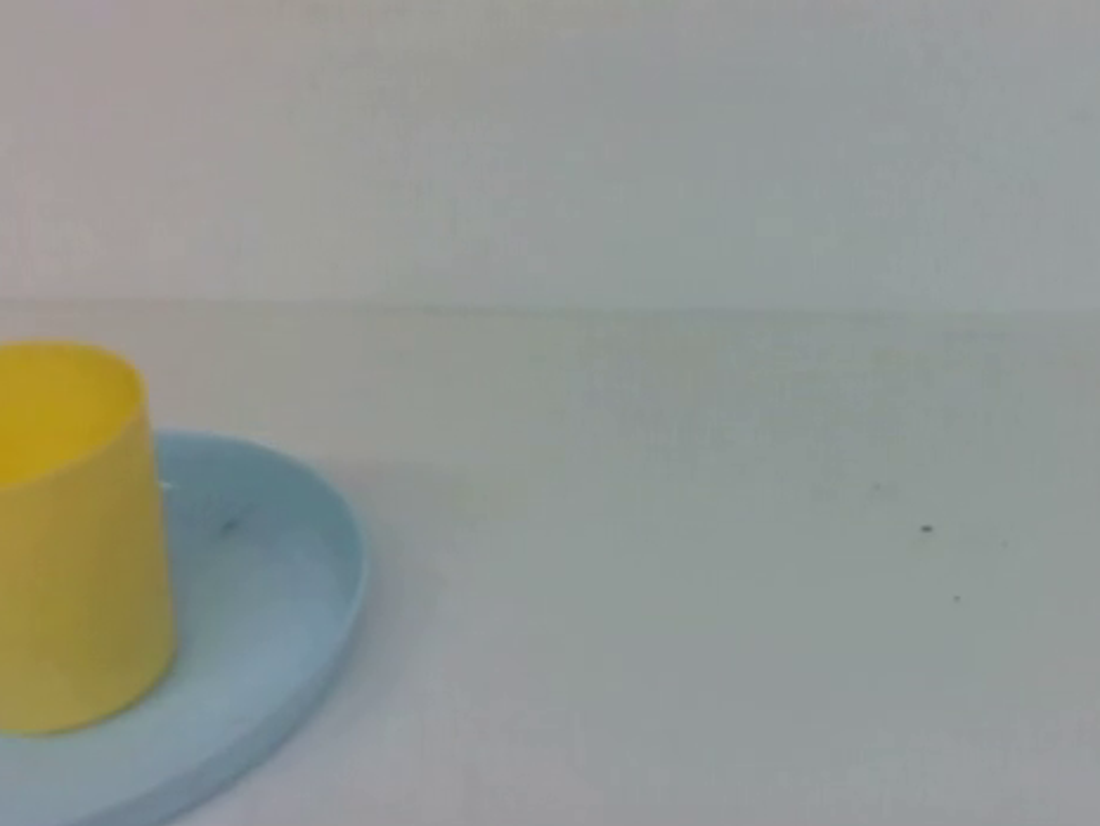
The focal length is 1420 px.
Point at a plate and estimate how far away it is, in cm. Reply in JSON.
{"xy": [261, 623], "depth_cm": 42.3}
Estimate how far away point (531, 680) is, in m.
0.402
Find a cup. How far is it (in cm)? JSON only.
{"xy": [76, 533], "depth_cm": 35.3}
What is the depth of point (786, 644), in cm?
41.4
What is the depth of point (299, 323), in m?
0.571
